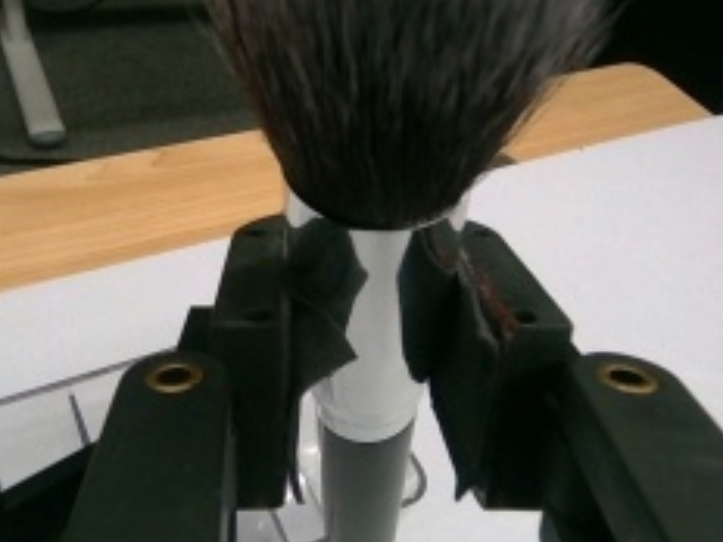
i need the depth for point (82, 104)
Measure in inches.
53

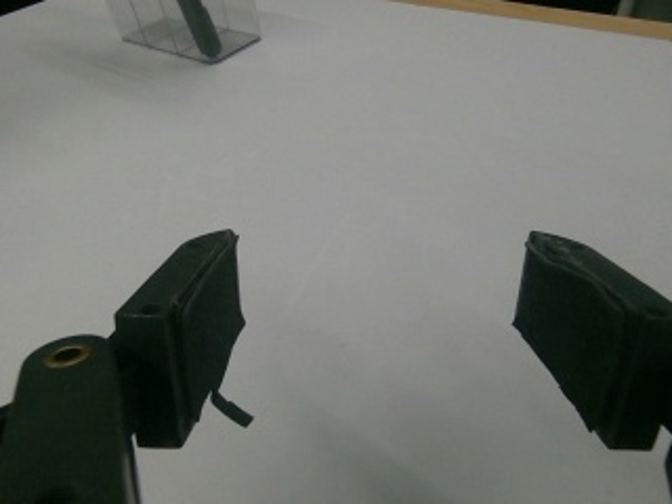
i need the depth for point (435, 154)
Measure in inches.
10

